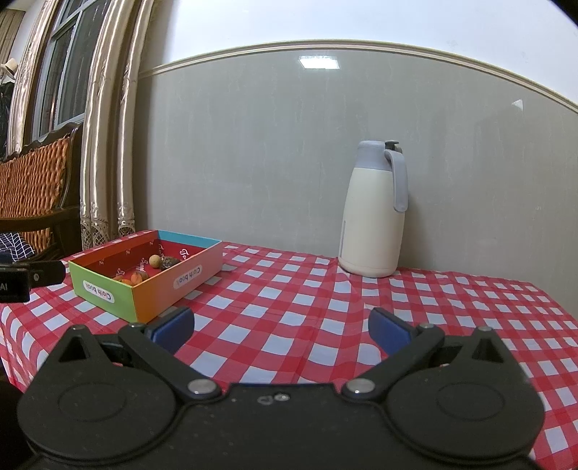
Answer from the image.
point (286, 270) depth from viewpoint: 531 mm
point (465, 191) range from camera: 524 mm
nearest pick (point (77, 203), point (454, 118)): point (454, 118)
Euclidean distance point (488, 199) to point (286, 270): 520 mm
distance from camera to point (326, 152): 610 mm
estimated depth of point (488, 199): 507 mm
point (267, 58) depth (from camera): 591 mm
